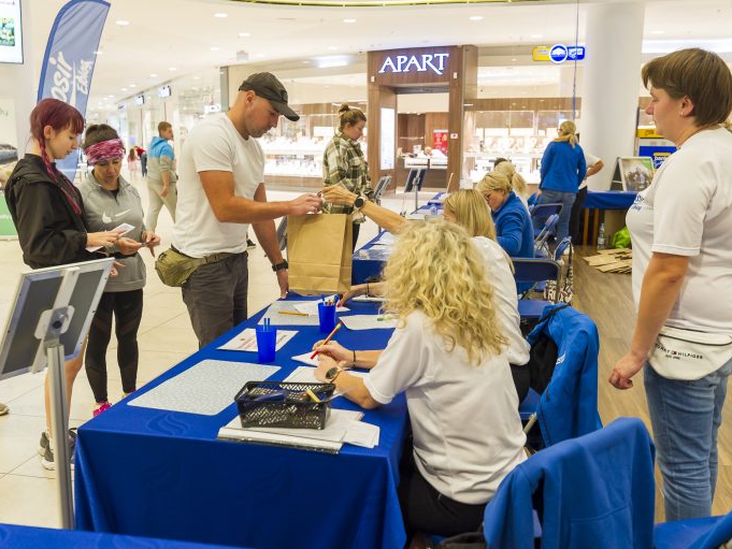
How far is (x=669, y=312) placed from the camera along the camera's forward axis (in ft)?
5.67

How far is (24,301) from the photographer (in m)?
1.53

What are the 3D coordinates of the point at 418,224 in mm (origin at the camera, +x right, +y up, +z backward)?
(143, 137, -1847)

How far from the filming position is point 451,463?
1671 millimetres

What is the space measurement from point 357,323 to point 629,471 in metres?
1.36

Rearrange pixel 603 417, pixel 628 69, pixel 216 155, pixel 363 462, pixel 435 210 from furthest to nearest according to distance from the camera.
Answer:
pixel 628 69
pixel 435 210
pixel 603 417
pixel 216 155
pixel 363 462

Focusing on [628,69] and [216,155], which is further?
[628,69]

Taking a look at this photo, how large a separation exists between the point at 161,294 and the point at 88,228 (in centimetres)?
331

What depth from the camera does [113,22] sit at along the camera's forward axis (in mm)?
11842

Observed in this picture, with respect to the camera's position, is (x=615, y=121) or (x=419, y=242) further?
(x=615, y=121)

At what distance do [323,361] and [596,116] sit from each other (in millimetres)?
8729

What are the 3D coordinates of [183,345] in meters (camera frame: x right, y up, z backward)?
(-1.24, -0.48, -4.65)

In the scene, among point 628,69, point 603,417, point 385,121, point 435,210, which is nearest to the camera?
point 603,417

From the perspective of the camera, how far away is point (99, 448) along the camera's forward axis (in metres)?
1.65

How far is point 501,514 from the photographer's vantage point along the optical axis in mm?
1237

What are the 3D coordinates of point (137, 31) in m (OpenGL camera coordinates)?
(-4.30, 4.57, -12.90)

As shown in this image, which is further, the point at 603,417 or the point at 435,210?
the point at 435,210

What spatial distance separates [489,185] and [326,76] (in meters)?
15.2

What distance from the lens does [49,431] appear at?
3.02m

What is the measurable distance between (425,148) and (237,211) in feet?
52.9

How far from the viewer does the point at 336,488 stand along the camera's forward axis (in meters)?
1.56

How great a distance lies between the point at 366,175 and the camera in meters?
6.27

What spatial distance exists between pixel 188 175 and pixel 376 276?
114cm
